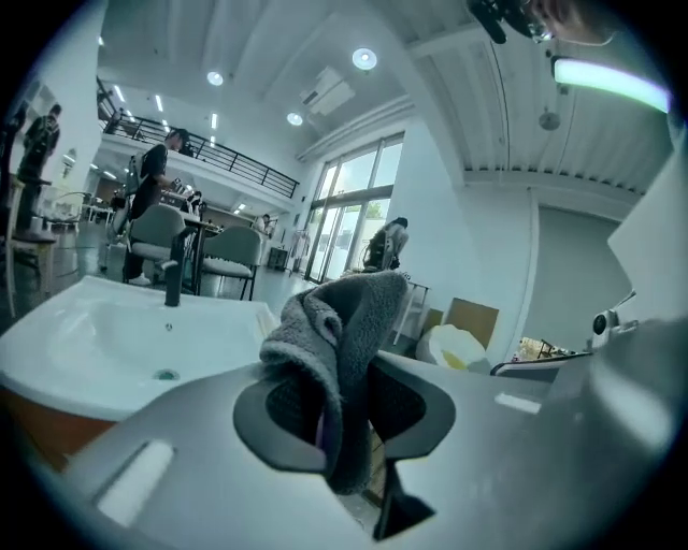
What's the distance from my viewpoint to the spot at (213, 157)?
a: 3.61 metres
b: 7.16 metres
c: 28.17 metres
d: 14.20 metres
a: 3.61 metres
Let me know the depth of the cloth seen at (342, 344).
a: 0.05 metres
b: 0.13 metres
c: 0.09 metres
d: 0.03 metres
c: 0.09 metres
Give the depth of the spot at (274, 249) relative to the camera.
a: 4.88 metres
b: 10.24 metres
a: 4.88 metres
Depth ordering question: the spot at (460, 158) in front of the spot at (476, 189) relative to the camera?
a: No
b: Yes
b: Yes
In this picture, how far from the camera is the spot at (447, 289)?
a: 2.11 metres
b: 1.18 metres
a: 2.11 metres
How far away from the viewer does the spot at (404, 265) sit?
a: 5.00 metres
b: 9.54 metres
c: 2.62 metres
c: 2.62 metres
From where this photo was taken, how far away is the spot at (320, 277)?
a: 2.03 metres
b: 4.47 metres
b: 4.47 metres
